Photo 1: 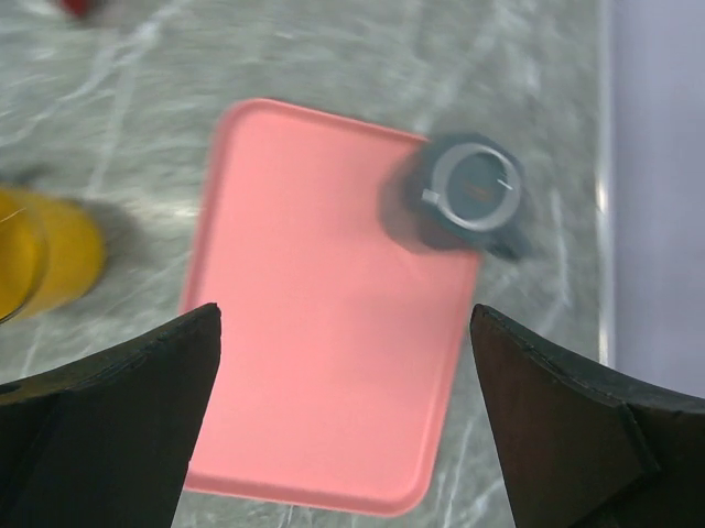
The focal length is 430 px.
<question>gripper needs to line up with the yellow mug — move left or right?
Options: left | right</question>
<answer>left</answer>
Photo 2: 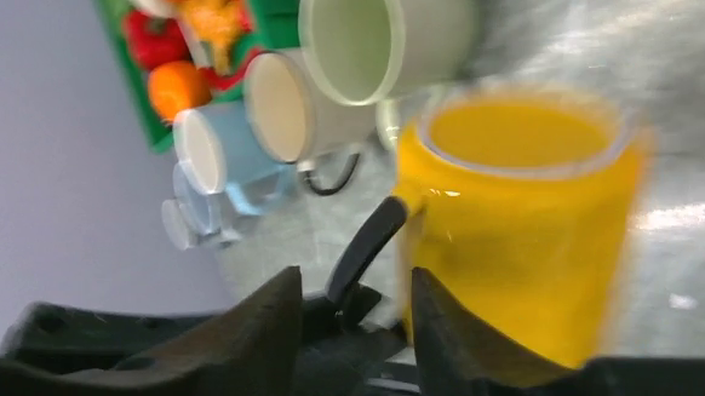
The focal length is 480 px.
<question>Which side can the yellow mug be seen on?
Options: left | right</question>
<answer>right</answer>
